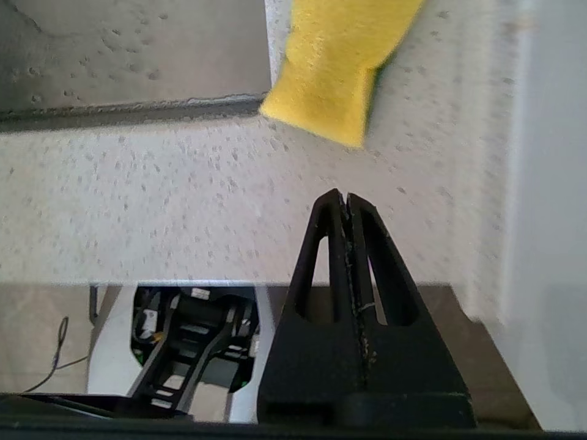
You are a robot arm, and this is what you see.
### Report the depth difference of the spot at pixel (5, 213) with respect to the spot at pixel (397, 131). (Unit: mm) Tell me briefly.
55 millimetres behind.

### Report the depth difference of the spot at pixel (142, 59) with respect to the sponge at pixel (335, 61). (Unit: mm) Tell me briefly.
234 millimetres behind.

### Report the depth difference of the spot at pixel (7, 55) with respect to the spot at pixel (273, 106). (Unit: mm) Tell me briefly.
243 millimetres behind.

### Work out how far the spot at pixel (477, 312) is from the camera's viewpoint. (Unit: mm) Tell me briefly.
Somewhere near 209 millimetres.

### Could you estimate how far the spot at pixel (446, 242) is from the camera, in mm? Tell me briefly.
232 millimetres, roughly.

